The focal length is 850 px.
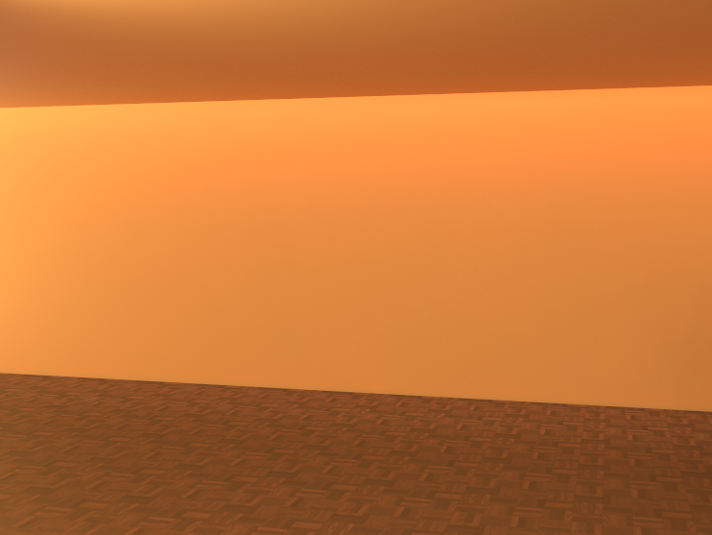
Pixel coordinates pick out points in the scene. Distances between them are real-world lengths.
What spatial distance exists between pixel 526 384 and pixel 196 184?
2369 millimetres

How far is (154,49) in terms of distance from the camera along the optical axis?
331 centimetres

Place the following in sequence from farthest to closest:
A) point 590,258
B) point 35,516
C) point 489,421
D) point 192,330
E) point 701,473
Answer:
1. point 192,330
2. point 590,258
3. point 489,421
4. point 701,473
5. point 35,516

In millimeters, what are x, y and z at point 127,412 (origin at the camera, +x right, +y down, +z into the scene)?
(-1240, 786, 4711)

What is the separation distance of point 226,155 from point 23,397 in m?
1.86

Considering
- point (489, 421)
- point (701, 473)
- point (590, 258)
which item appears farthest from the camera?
point (590, 258)

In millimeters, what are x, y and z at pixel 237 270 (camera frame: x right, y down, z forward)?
(-735, 17, 5345)

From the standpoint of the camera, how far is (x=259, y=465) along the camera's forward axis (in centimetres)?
371

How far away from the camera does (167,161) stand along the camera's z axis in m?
5.43

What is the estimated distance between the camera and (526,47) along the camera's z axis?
3.18 meters

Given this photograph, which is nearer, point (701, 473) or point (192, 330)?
point (701, 473)

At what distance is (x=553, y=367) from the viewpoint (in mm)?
4815

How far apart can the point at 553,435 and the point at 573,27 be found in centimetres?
210

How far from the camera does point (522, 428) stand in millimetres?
4265

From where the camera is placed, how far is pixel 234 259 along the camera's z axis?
210 inches

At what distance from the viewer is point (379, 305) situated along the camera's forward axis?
5091 mm

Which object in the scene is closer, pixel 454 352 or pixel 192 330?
pixel 454 352

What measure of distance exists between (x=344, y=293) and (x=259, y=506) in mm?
2107

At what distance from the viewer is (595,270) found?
4.71 metres

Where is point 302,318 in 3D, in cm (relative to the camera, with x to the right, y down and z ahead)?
(-32, 31, 524)

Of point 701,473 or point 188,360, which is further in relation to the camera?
point 188,360

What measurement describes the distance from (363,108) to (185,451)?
2.26m

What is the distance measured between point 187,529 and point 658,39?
240 centimetres
